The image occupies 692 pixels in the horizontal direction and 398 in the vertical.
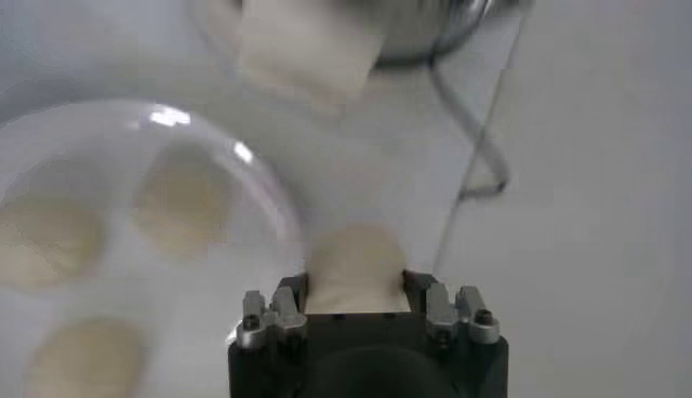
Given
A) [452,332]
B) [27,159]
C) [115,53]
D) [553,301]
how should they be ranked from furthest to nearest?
1. [553,301]
2. [115,53]
3. [27,159]
4. [452,332]

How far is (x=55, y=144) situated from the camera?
29.8cm

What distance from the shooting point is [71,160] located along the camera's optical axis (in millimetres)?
306

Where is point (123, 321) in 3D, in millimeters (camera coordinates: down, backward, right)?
(108, -328, -209)

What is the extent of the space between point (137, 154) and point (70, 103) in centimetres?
7.2

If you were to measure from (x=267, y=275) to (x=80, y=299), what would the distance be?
16.6 cm

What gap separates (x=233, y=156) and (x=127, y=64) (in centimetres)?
13.0

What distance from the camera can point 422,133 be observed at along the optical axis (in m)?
0.457

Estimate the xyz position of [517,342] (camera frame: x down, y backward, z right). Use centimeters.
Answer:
(19.6, -50.8, 24.2)

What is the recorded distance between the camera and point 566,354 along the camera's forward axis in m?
0.542

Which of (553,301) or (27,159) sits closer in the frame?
(27,159)

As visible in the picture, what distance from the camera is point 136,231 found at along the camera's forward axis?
0.332 m

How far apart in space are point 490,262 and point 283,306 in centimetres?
39.7

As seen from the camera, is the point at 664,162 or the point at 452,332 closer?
the point at 452,332

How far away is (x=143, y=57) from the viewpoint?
34.0cm

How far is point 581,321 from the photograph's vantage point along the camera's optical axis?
55.5 centimetres

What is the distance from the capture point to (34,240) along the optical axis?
0.300 m
